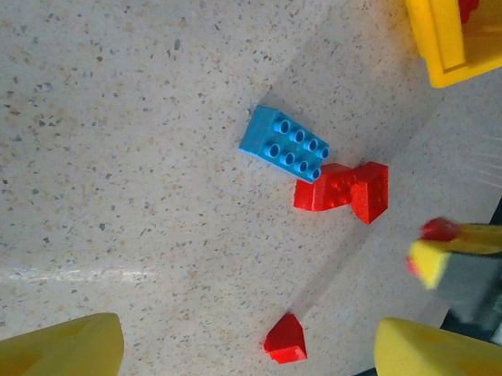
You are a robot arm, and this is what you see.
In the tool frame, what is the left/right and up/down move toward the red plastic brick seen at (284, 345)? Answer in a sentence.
I'd say 3.3 cm to the right and 18.3 cm down.
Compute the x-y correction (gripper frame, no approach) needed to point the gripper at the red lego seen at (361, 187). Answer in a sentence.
To line the gripper up with the red lego seen at (361, 187) in its own frame, it should move 9.7 cm to the right and 5.2 cm down.
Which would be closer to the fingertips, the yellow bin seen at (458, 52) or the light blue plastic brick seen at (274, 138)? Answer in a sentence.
The light blue plastic brick sits closer.
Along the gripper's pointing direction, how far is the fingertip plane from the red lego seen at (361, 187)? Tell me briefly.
Looks like 21.4 cm.
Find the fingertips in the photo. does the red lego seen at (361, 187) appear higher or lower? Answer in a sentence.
The red lego seen at (361, 187) is higher in the photo.
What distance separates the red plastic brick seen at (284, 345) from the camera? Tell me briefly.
31.6 cm, roughly.
